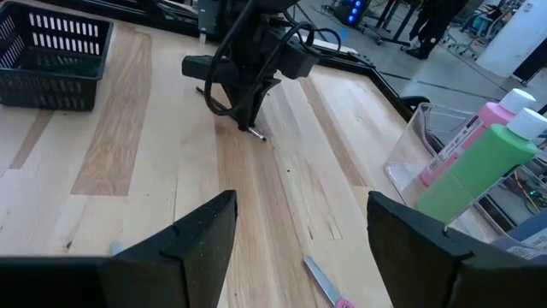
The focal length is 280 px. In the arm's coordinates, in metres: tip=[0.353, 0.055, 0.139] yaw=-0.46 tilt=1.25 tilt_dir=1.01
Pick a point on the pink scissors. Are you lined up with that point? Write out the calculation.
Pink scissors: pixel (329, 290)
Going straight down, the gripper lands: below the image
Error right in the image ≈ 0.088 m
Error up in the image ≈ 0.044 m
Image right, in the arm's axes = (cos(yaw), sin(yaw)) = (cos(-0.46), sin(-0.46)) = (0.896, -0.444)
Image up, in the arm's axes = (-sin(yaw), cos(yaw)) = (0.444, 0.896)
Move = error right * image right + error up * image up = 0.088 * (0.896, -0.444) + 0.044 * (0.444, 0.896) = (0.098, 0.000) m
Goal = tip + move = (0.353, 0.055) + (0.098, 0.000) = (0.451, 0.055) m
Distance to move = sqrt(0.098^2 + 0.000^2) = 0.098 m
Lined up (within 0.02 m)? 0.098 >= 0.02, so no
